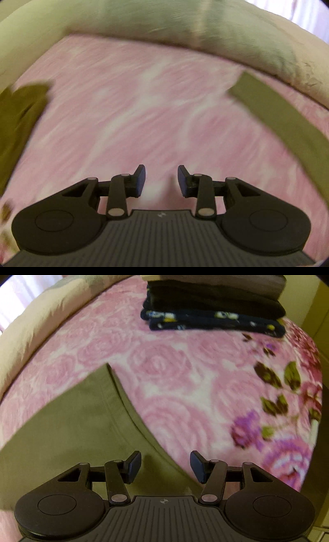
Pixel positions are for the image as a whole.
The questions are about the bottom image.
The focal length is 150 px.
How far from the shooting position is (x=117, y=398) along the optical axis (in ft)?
0.735

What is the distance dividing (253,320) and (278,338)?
0.262ft

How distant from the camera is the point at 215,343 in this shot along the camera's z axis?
253 millimetres

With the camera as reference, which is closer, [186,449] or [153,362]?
[186,449]

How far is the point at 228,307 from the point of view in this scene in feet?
0.715

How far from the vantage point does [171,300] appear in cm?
22.8

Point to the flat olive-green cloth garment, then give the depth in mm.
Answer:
[78,423], 222 mm

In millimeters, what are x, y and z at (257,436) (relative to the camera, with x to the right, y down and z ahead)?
(129, 26, 185)

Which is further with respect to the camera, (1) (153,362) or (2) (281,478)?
(1) (153,362)

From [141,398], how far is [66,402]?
146 mm

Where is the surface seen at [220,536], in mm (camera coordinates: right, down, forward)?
(18, 38, 37)

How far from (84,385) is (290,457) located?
355 mm

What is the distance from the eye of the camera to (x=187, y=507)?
5.3 centimetres

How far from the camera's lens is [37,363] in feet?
1.074

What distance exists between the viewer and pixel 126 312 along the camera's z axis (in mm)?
336

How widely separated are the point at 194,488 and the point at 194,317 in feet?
0.961

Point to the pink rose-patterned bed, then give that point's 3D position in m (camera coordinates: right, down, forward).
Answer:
(174, 381), at (0.016, -0.055, 0.231)

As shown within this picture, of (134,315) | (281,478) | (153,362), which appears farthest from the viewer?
(134,315)

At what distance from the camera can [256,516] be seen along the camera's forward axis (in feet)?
0.138
